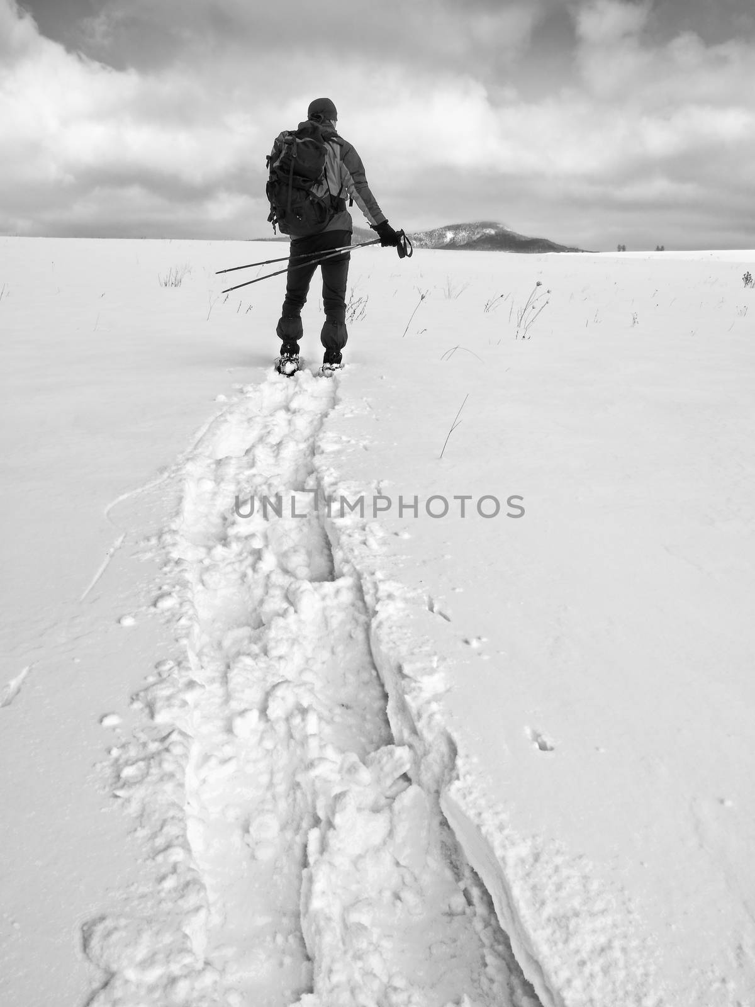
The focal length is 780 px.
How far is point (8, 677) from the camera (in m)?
2.44
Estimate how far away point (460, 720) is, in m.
2.36
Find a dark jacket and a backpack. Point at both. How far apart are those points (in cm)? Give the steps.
Dark jacket: pixel (345, 180), depth: about 489.4 cm
Backpack: pixel (301, 182), depth: about 476.0 cm
Difference across the image: about 26.7 cm
Depth difference = 489.4 - 476.0 = 13.4 cm
Straight-line distance = sqrt(difference across the image^2 + depth difference^2) = sqrt(26.7^2 + 13.4^2) = 29.9 cm
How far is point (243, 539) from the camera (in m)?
3.19
